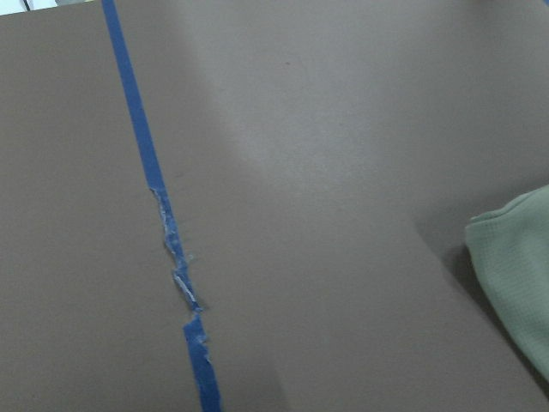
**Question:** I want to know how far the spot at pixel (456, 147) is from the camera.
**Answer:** It's roughly 30.5cm from the lens.

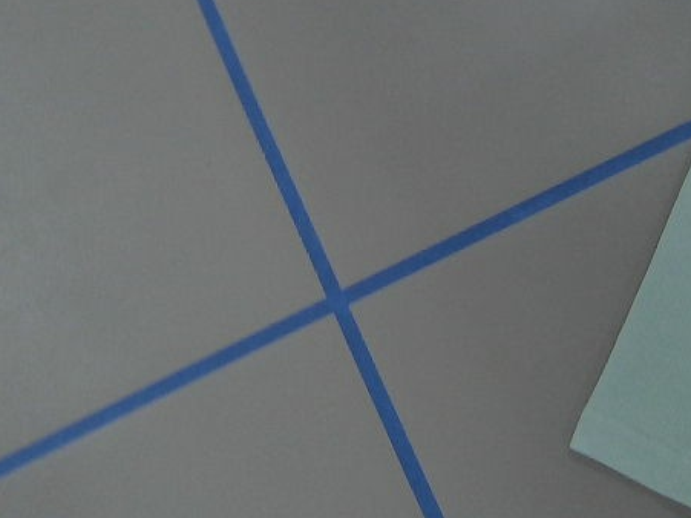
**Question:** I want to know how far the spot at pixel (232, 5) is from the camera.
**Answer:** It's roughly 47.1cm from the lens.

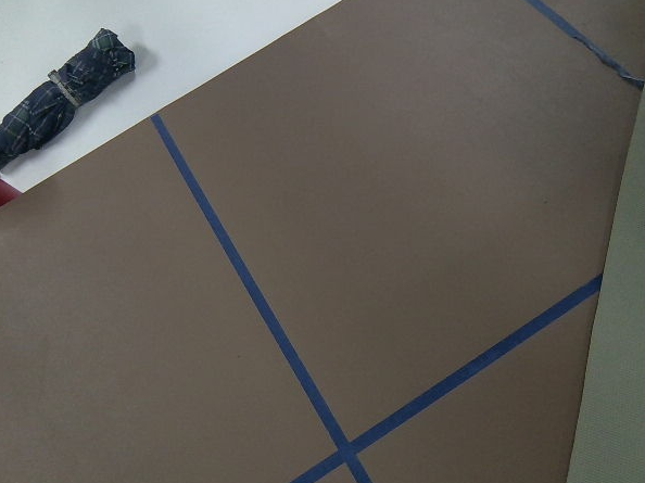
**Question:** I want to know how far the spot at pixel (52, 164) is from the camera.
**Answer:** It's roughly 67.8cm from the lens.

